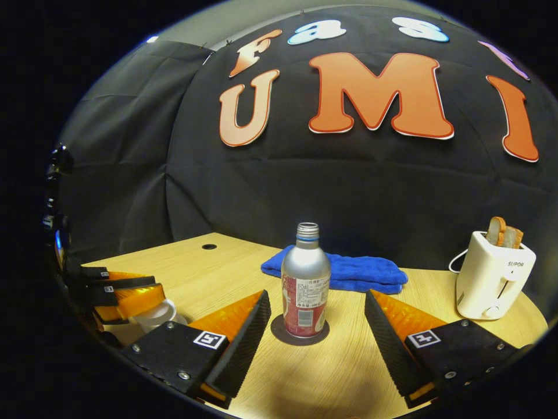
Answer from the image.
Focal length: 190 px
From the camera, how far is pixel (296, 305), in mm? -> 215 millimeters
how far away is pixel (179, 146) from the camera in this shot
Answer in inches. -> 37.3 inches
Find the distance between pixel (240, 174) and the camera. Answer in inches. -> 26.5 inches
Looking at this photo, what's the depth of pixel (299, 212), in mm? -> 563 millimeters
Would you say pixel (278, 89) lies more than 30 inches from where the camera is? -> No
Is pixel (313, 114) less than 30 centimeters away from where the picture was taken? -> No
